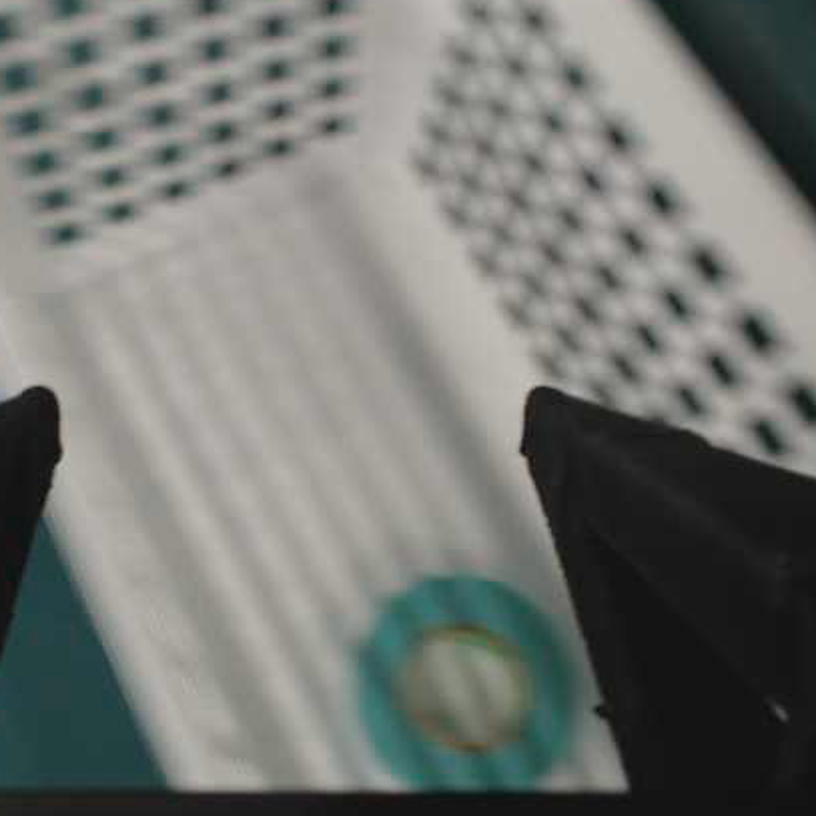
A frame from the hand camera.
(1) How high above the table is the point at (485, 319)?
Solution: The point at (485, 319) is 0.0in above the table.
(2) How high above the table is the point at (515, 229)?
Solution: The point at (515, 229) is 1.4in above the table.
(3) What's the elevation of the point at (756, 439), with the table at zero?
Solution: Measured up from the table, the point at (756, 439) is at 2.8in.
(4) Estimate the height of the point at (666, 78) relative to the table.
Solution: The point at (666, 78) is 4.6in above the table.
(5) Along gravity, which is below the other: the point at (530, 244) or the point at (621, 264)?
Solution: The one that's lower is the point at (530, 244).
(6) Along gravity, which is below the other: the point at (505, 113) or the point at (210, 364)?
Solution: Of the point at (505, 113) and the point at (210, 364), the point at (210, 364) is lower.
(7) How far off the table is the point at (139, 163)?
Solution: The point at (139, 163) is 1.3in above the table.
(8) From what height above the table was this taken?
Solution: The lens's height over the table is 12.5in.
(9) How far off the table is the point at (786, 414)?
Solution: Measured up from the table, the point at (786, 414) is at 3.3in.
